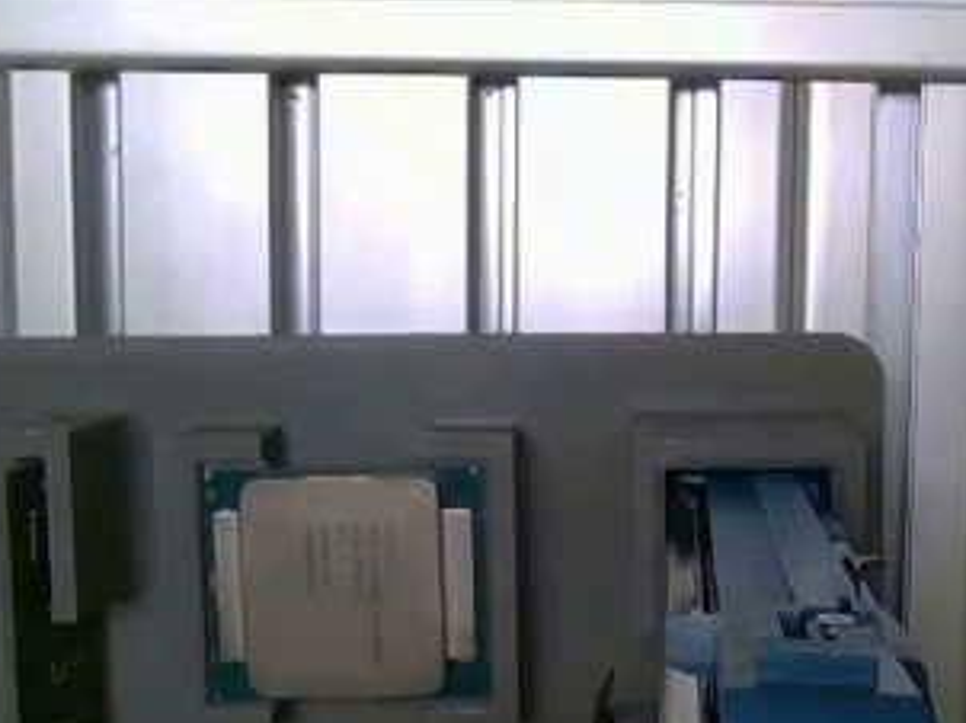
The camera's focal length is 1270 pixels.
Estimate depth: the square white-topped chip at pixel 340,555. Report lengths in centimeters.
22.9 centimeters
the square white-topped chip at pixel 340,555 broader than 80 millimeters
No
